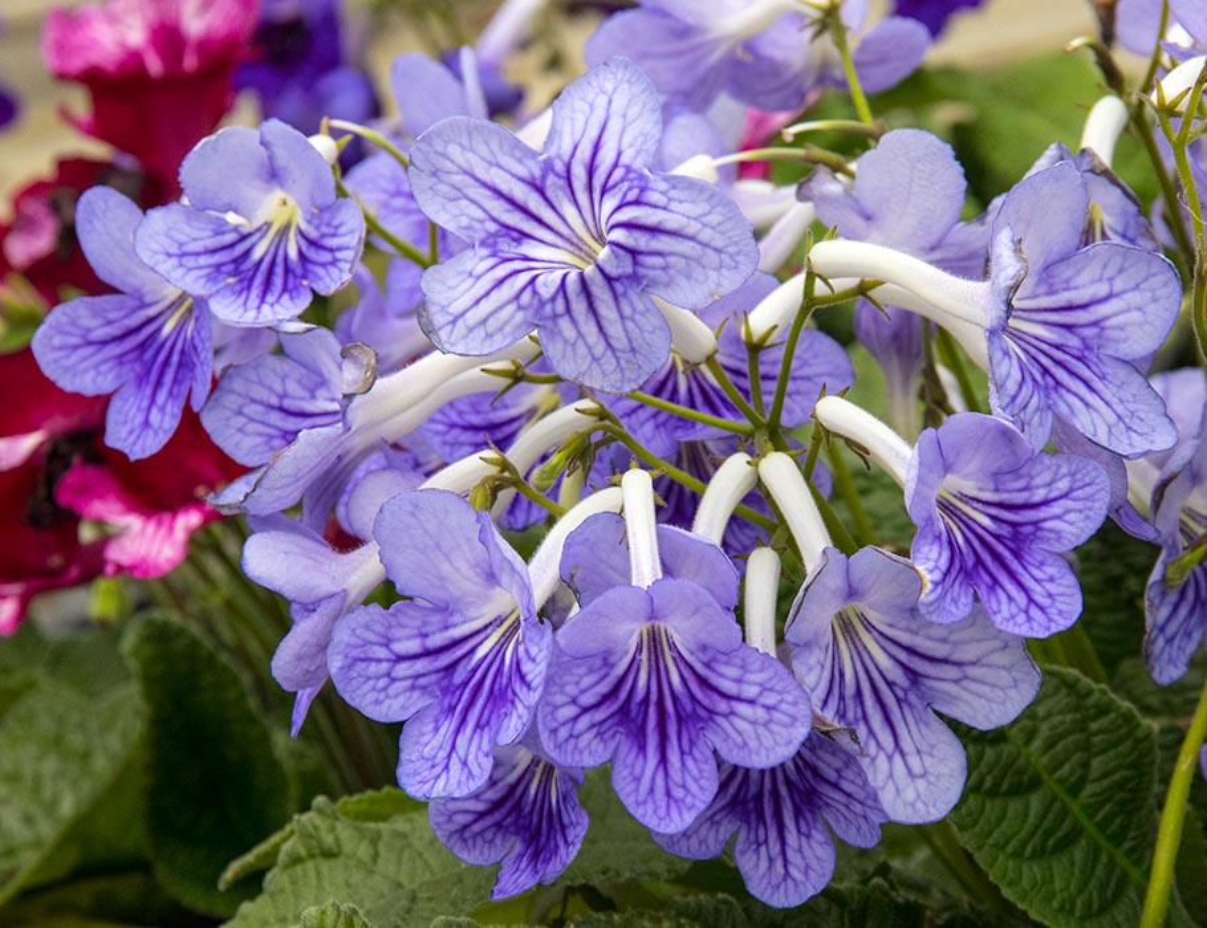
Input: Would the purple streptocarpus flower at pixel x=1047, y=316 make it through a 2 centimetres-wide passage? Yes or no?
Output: no
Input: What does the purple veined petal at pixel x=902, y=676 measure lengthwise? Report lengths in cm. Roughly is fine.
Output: about 4 centimetres
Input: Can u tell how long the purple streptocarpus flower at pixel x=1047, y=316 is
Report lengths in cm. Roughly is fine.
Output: about 5 centimetres
